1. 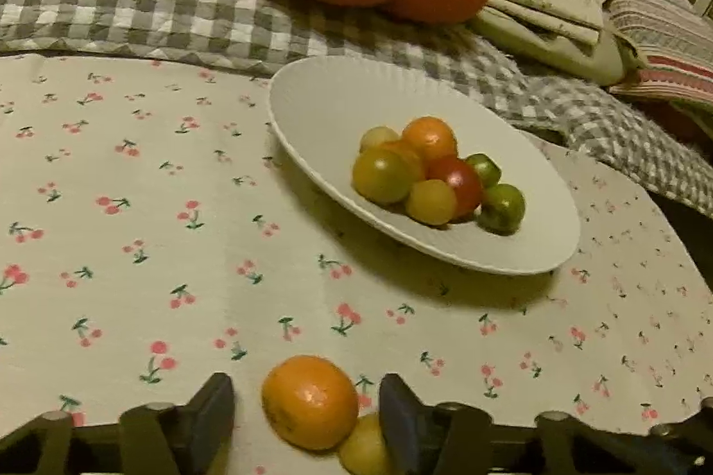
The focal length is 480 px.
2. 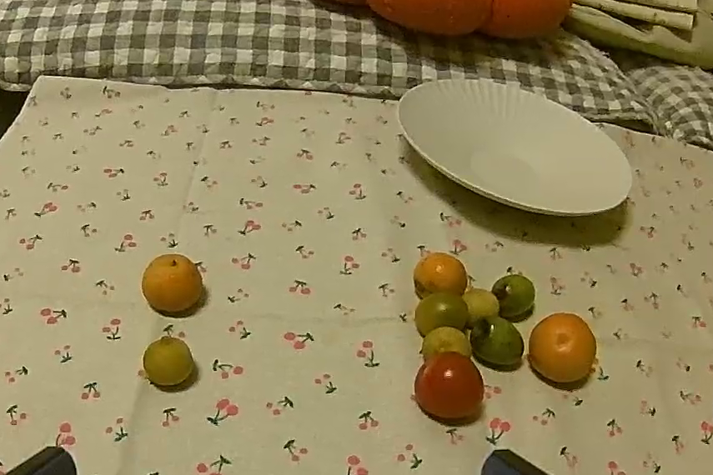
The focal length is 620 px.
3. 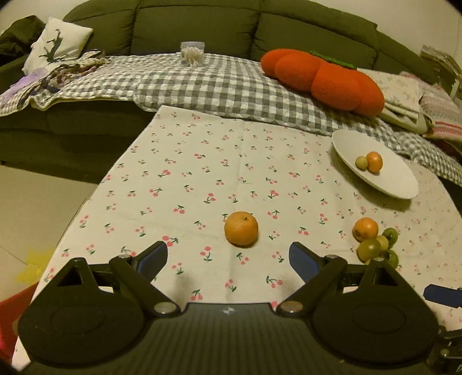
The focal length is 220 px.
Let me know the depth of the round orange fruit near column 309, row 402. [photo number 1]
It's 5.9 in away.

